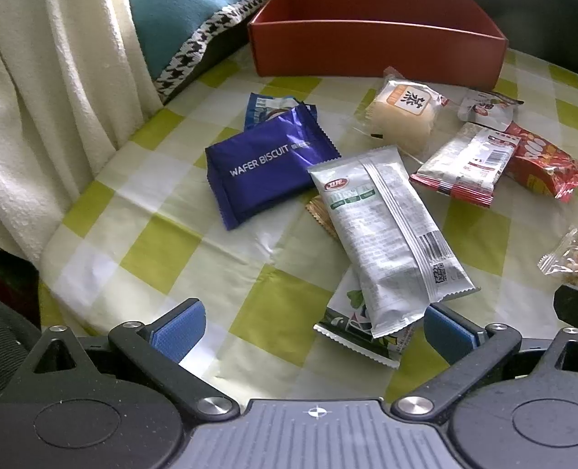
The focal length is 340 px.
Input: Which one's nearer, the point at (x=405, y=252) or the point at (x=24, y=183)? Return JSON.
Output: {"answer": "point at (x=405, y=252)"}
Input: I want to know how far the point at (x=415, y=258) is from the camera. (Unit: m) Return JSON.
Output: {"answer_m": 0.197}
Input: Which object, the point at (x=438, y=414) or the point at (x=63, y=76), has more distance to the camera? Return JSON.
Output: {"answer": "point at (x=63, y=76)"}
Input: What's the distance to the point at (x=343, y=349) from the camera position? (Unit: m) Return JSON.
Output: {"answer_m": 0.210}
Input: Could you estimate how far the point at (x=55, y=365) is from the camera? (Unit: m) Return JSON.
Output: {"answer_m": 0.079}
Input: Distance from the point at (x=343, y=349) to the point at (x=438, y=414)? (Unit: m) Return JSON.
Output: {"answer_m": 0.156}
